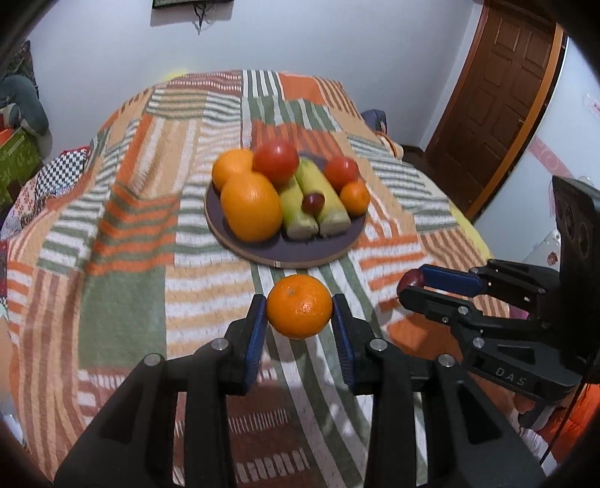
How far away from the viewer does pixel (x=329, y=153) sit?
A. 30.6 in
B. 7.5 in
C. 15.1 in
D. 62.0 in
C
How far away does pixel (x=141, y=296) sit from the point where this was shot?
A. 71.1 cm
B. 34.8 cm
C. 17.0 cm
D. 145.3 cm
C
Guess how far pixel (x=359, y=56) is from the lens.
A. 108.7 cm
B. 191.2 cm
A
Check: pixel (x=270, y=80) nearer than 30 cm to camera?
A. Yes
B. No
B
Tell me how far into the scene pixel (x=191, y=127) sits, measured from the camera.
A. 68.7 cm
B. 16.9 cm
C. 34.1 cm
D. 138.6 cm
C
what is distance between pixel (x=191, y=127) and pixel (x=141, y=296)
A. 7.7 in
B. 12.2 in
B
